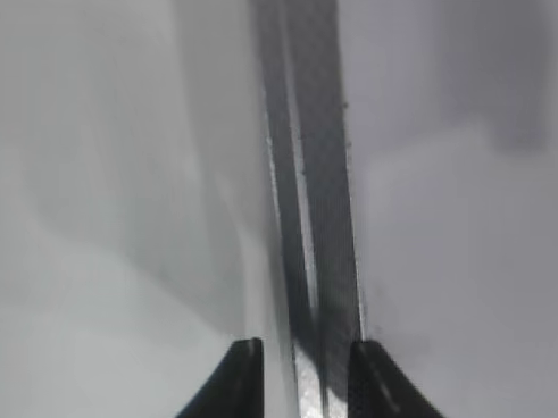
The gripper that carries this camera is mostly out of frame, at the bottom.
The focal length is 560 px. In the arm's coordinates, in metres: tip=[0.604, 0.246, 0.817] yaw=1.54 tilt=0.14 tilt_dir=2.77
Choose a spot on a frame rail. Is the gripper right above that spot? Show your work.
Frame rail: at (314, 207)
Spot straight below the gripper: (304, 369)
Error right in the picture: about 0.002 m
Error up in the picture: about 0.039 m
Picture right, in the arm's axes = (cos(yaw), sin(yaw)) = (cos(1.54), sin(1.54)) = (0.031, 1.000)
Picture up, in the arm's axes = (-sin(yaw), cos(yaw)) = (-1.000, 0.031)
Move = error right * picture right + error up * picture up = 0.002 * (0.031, 1.000) + 0.039 * (-1.000, 0.031) = (-0.039, 0.003) m
New position = tip + move = (0.604, 0.246) + (-0.039, 0.003) = (0.565, 0.249) m
Distance to move = sqrt((-0.039)^2 + 0.003^2) = 0.039 m
Lined up (within 0.02 m)? 0.039 >= 0.02, so no
